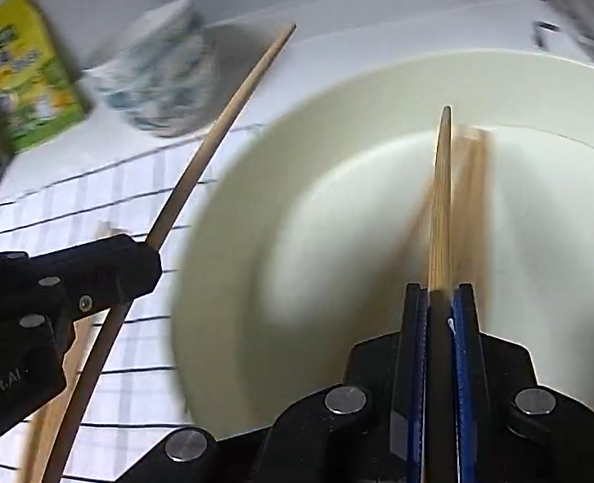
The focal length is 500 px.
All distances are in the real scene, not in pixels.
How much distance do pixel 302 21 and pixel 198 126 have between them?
6.14 inches

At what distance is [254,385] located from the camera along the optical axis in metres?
0.268

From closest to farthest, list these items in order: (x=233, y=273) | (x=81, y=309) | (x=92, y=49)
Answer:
(x=81, y=309), (x=233, y=273), (x=92, y=49)

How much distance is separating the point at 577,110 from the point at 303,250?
19.3 cm

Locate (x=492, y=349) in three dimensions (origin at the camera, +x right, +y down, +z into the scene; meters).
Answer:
(0.038, 0.022, 0.094)

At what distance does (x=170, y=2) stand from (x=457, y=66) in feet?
1.135

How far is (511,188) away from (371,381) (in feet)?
0.754

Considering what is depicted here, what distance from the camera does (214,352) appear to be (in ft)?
0.851

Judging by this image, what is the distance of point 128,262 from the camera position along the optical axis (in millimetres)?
169

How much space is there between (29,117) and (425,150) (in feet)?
1.641

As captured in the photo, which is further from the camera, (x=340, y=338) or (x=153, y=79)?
(x=153, y=79)

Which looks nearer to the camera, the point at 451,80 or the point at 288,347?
the point at 288,347

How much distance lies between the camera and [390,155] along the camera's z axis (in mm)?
331

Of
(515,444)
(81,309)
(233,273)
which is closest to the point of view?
(515,444)

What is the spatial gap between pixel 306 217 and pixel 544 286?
0.505ft

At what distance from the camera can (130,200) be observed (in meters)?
0.429

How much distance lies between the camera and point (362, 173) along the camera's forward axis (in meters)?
0.330

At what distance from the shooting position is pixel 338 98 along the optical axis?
308mm

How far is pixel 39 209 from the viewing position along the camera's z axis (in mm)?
470

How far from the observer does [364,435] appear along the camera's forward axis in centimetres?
7.9

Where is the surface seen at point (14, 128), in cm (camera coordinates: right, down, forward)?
(-38.0, -12.8, 57.2)

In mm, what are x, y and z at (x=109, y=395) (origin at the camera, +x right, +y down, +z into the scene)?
(-136, 107, 326)

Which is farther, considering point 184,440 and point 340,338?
point 340,338
